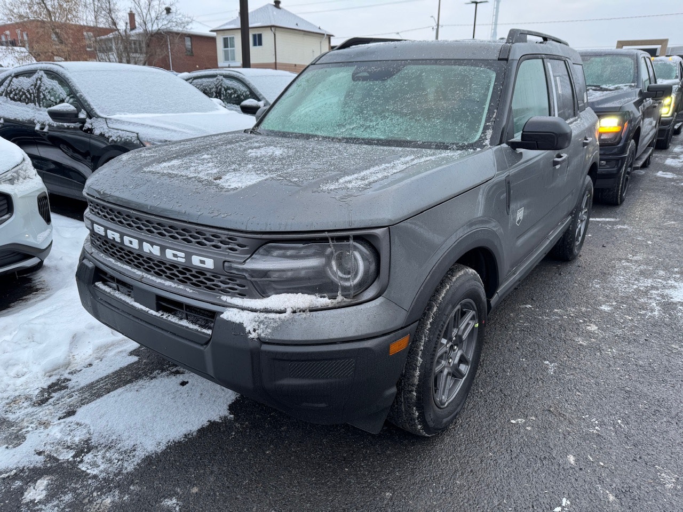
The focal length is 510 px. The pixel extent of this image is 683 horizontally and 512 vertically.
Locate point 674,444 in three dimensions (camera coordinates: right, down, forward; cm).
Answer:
(159, 90, 242)

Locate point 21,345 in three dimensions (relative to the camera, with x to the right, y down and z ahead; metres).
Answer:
(-1.95, 0.55, 3.09)

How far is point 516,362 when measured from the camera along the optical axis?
316 centimetres

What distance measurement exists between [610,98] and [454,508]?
21.0ft

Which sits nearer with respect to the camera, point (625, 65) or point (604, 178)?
point (604, 178)

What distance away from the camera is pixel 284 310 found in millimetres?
1801

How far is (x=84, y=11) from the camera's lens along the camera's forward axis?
87.7 feet

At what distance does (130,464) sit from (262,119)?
2331 millimetres

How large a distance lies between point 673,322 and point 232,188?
3.37 meters

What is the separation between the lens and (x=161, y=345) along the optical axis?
2.10 meters

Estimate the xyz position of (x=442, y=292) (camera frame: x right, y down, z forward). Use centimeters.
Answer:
(43, 16, 216)

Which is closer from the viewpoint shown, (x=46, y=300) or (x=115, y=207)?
(x=115, y=207)

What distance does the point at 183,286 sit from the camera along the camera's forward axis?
2.02 metres

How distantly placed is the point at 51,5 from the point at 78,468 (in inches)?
1167

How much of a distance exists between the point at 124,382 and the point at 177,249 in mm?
1320

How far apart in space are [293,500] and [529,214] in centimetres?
206

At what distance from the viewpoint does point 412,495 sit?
214 centimetres

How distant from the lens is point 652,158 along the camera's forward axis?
36.4 ft

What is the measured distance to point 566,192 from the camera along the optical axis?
387cm

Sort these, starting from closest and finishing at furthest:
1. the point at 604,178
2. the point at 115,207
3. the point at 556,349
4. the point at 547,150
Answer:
the point at 115,207
the point at 547,150
the point at 556,349
the point at 604,178

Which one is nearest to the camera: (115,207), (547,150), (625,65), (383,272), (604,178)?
(383,272)

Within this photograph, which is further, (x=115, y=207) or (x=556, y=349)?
(x=556, y=349)

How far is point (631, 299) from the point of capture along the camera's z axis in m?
4.06
